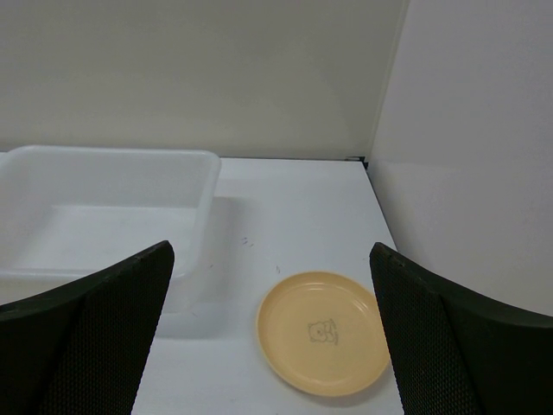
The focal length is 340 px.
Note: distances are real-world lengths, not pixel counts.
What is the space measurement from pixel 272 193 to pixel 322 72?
0.296 meters

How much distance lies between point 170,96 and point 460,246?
67.5 cm

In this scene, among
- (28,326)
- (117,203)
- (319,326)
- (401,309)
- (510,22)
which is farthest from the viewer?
(117,203)

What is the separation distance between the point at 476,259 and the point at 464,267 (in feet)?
0.102

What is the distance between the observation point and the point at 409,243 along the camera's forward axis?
673 millimetres

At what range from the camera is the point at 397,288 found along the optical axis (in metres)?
0.112

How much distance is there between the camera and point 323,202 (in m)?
0.745

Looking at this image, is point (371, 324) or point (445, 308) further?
point (371, 324)

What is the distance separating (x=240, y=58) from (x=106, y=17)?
27.4cm

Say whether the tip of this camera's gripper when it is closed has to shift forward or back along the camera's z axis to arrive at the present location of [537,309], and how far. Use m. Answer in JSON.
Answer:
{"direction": "forward", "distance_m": 0.215}

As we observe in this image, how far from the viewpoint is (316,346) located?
49.2 centimetres

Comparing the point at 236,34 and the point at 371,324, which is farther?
the point at 236,34

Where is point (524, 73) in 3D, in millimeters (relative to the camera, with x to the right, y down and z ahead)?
(275, -150, 383)

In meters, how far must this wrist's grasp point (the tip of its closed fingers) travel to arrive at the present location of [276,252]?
0.485

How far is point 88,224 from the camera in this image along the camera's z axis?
0.655m

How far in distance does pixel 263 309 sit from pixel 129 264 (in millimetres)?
441

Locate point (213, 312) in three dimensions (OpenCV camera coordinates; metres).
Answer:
(-0.110, 0.168, 0.530)

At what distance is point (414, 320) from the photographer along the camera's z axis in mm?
98

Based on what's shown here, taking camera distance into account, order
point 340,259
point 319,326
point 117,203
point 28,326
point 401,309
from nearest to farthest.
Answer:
1. point 28,326
2. point 401,309
3. point 319,326
4. point 340,259
5. point 117,203

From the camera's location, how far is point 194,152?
0.657 metres

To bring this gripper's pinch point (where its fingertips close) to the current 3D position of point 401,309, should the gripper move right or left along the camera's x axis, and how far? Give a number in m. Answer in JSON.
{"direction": "right", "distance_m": 0.044}

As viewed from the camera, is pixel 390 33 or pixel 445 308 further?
pixel 390 33

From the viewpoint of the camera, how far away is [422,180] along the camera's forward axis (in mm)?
628

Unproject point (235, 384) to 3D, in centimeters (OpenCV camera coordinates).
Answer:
(-6.5, 23.9, 45.0)

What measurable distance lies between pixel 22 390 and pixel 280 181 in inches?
29.16

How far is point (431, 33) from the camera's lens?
588 millimetres

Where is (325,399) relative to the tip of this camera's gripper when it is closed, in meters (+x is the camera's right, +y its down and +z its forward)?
(0.060, 0.236, 0.291)
